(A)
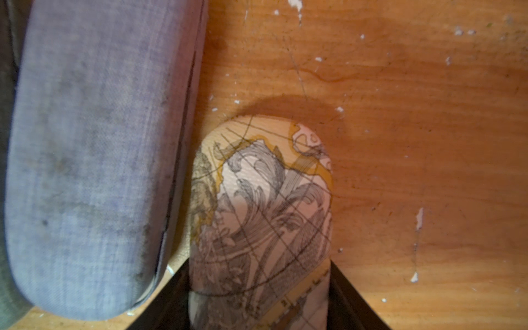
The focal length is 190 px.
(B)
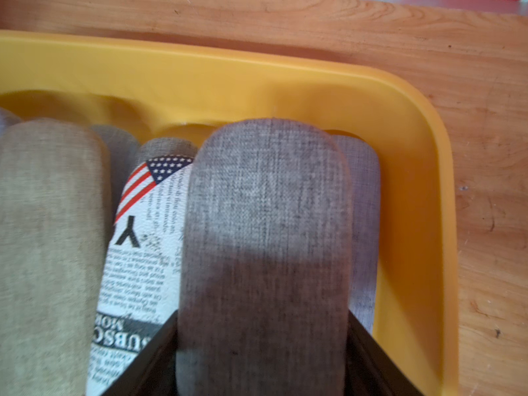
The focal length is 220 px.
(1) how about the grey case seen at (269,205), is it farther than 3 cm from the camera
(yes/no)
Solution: Yes
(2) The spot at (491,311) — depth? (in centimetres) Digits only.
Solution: 17.4
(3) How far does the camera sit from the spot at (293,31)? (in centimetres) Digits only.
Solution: 22.8
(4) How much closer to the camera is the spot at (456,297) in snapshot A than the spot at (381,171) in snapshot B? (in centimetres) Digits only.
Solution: 6.3
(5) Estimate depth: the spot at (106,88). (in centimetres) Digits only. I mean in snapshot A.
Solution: 6.6
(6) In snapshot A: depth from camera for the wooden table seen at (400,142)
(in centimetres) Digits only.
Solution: 10.4
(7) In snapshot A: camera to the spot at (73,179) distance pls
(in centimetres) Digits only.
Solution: 6.6
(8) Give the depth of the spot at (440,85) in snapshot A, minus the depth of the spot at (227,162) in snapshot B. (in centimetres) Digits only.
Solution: 2.2
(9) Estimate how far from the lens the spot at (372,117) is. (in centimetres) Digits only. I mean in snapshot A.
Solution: 10.3
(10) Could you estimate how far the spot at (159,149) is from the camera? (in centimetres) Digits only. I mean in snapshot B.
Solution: 16.7
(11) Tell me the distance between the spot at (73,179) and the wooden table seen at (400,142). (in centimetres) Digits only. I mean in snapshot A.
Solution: 15.2
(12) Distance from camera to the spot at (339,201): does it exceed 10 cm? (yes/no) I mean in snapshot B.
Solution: No
